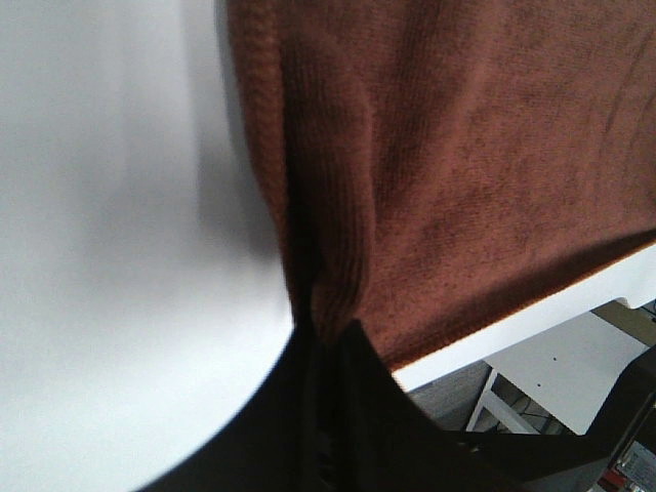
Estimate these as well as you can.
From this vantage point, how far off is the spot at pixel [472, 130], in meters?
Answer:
0.167 meters
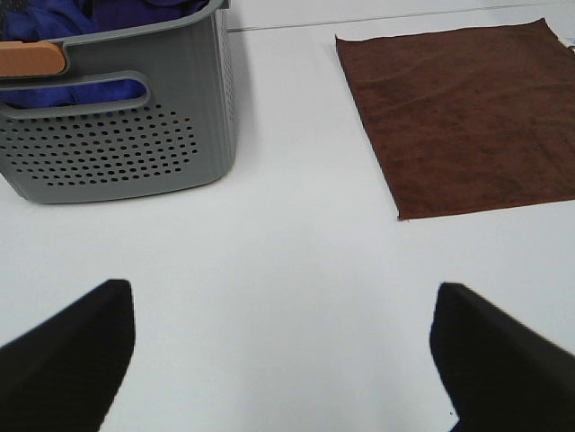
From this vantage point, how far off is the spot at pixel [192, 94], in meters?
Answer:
0.385 meters
